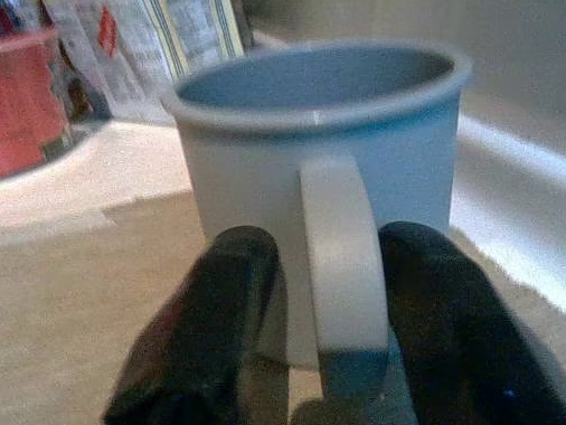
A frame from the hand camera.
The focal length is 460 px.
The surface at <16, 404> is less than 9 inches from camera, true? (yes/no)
yes
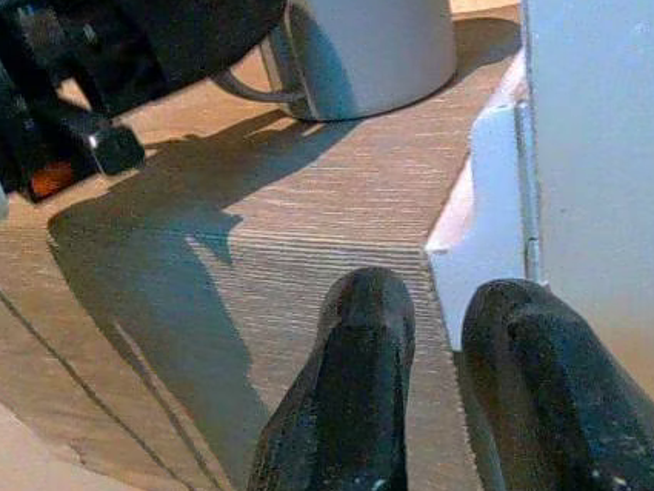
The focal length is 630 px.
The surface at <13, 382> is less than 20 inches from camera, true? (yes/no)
yes
